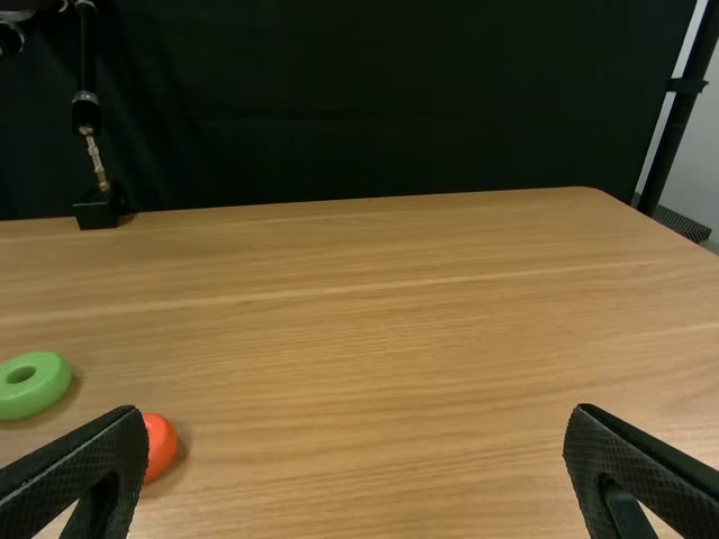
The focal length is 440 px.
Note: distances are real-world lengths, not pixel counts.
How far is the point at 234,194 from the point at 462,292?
44.2 cm

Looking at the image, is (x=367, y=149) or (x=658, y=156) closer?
(x=367, y=149)

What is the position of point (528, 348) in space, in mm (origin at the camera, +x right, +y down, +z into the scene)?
(140, 62, 346)

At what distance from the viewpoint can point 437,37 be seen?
0.63 metres

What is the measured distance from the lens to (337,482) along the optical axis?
24.9cm

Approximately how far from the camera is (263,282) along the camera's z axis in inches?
17.14

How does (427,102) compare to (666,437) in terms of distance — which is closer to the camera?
(666,437)

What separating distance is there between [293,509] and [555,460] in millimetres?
156

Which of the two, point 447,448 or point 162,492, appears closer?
point 162,492

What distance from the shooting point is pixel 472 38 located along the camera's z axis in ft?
2.09

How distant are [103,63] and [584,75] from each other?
2.351ft

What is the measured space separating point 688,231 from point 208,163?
1.69 meters

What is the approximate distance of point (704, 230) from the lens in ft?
5.15

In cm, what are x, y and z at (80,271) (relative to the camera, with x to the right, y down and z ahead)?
(-28.9, 0.0, 46.0)

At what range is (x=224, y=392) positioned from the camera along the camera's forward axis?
310 millimetres

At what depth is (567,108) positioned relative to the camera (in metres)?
0.70

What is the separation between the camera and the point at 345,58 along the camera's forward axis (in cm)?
63.0

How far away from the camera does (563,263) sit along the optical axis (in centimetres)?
46.2

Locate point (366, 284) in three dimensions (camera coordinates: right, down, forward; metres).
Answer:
(0.014, 0.013, 0.431)

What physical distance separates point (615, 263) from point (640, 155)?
16.85 inches

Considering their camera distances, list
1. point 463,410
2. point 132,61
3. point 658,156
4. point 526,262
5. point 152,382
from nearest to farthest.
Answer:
point 463,410 < point 152,382 < point 526,262 < point 132,61 < point 658,156

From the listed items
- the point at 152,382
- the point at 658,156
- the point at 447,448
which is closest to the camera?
the point at 447,448

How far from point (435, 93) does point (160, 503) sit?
63.3cm
